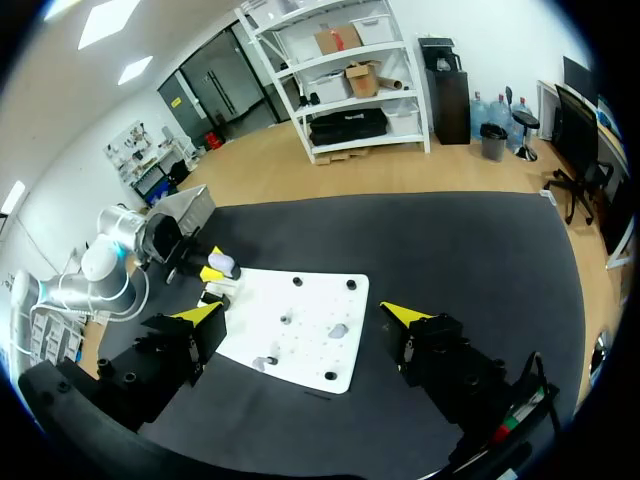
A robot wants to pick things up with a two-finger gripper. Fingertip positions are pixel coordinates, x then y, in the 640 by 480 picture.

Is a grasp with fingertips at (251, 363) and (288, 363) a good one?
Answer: Yes

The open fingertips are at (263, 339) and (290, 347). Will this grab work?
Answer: No

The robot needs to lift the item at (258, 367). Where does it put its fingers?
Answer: [[251, 355], [288, 374]]

